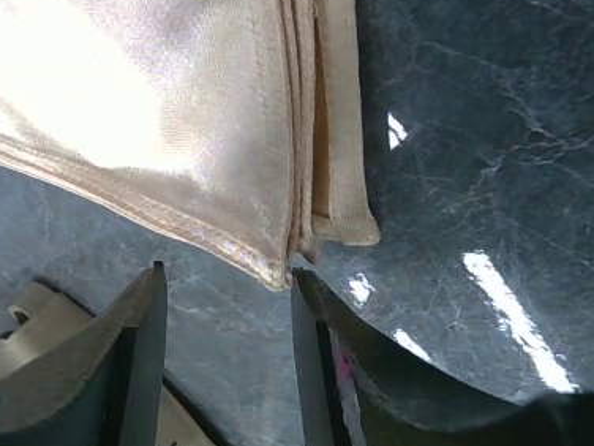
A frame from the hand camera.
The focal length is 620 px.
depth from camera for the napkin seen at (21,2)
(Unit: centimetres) 14.3 centimetres.
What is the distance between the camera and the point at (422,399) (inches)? 3.0 inches.
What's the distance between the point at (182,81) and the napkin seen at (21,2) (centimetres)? 4.9 centimetres.
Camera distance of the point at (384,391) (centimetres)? 7.9 centimetres.
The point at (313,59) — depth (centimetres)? 11.1 centimetres.
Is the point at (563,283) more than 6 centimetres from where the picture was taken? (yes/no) Yes.
